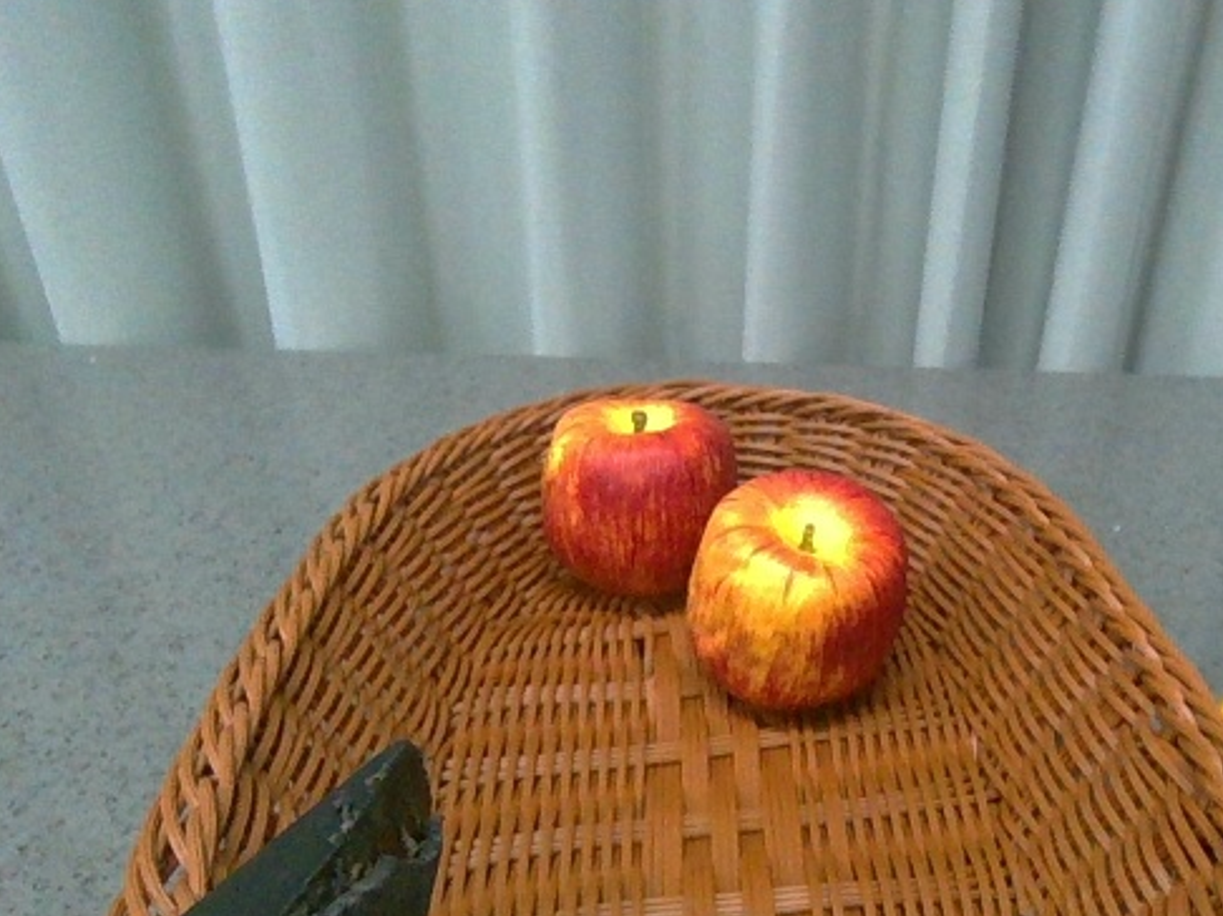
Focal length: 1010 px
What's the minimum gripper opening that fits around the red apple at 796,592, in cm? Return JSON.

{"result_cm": 6.4}

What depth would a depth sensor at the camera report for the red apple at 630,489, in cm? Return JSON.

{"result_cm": 32.6}

